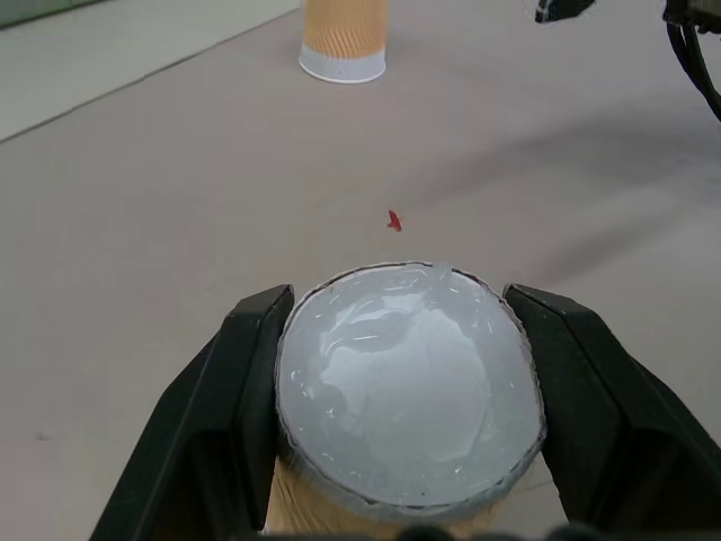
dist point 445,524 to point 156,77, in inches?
14.7 inches.
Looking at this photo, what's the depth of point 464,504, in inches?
2.5 inches.
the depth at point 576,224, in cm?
26.1 centimeters.
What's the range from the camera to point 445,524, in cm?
6.5 centimeters.
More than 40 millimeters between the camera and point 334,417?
Yes.
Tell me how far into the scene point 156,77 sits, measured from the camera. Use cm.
33.6 centimeters.
